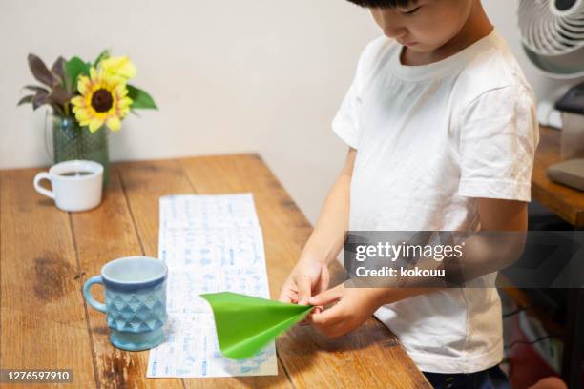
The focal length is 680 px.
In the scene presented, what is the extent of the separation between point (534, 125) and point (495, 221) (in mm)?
132

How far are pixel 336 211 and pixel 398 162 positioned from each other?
6.9 inches

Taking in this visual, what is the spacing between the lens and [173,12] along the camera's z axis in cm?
145

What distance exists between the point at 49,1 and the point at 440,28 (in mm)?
886

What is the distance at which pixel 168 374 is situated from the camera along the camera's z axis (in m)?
0.80

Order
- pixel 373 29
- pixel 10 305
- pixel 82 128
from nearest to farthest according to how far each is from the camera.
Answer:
pixel 10 305, pixel 82 128, pixel 373 29

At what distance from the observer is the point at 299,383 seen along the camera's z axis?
0.79 metres

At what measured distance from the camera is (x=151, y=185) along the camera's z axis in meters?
1.41

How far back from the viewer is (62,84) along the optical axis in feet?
4.19

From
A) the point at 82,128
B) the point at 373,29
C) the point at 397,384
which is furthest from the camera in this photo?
the point at 373,29

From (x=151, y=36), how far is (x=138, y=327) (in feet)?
2.65

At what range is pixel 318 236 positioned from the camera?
42.6 inches

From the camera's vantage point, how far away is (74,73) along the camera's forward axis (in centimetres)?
129

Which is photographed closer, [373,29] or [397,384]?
[397,384]

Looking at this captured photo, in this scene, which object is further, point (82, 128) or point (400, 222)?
point (82, 128)

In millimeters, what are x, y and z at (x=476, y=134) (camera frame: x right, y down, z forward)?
(230, -74, 842)

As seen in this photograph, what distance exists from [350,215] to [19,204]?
2.16 feet

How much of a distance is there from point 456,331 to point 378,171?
0.85 feet

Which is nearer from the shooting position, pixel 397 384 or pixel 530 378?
pixel 397 384

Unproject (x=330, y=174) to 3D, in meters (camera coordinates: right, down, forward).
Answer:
(0.10, -0.05, 1.71)

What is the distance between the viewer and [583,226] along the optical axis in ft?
4.16

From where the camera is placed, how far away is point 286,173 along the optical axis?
5.51 ft

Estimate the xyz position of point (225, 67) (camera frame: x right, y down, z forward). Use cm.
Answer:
(-15, -29, 153)
